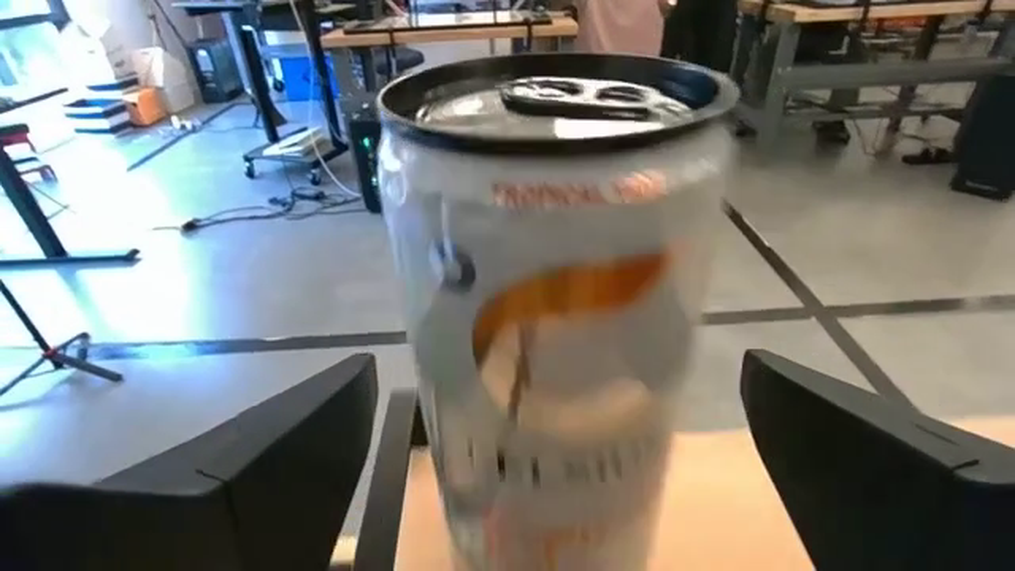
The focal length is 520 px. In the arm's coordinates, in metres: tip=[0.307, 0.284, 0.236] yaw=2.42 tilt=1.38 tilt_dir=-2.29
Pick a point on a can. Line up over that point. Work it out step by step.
Can: at (555, 153)
Where the gripper would land: (558, 379)
Error right in the image ≈ -0.002 m
Error up in the image ≈ 0.009 m
Image right, in the arm's axes = (cos(yaw), sin(yaw)) = (cos(2.42), sin(2.42)) = (-0.751, 0.661)
Image up, in the arm's axes = (-sin(yaw), cos(yaw)) = (-0.661, -0.751)
Move = error right × image right + error up × image up = -0.002 × (-0.751, 0.661) + 0.009 × (-0.661, -0.751) = (-0.004, -0.008) m
Target = tip + move = (0.307, 0.284) + (-0.004, -0.008) = (0.303, 0.276) m
Distance to move = √((-0.004)² + (-0.008)²) = 0.009 m
Lined up before moving (within 0.02 m)? 0.009 < 0.02, so yes
